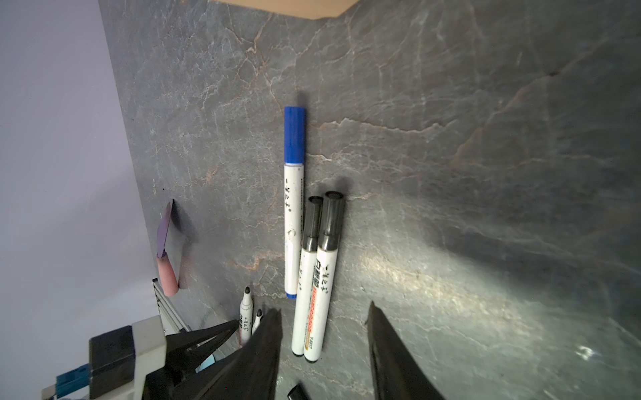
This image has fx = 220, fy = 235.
Between the blue cap at pixel 294,113 and the black cap at pixel 335,199, which sits farther from the robot's fingertips?
blue cap

In this view, is the purple scoop at pixel 163,227 located to the right of the fingertips? Return a boolean.
false

Against the purple scoop at pixel 163,227, is the blue cap at pixel 294,113 down or up in the picture?
up

which direction in depth does the purple scoop at pixel 163,227 travel to get to the black cap at pixel 335,199: farther from the camera or closer to it?
closer

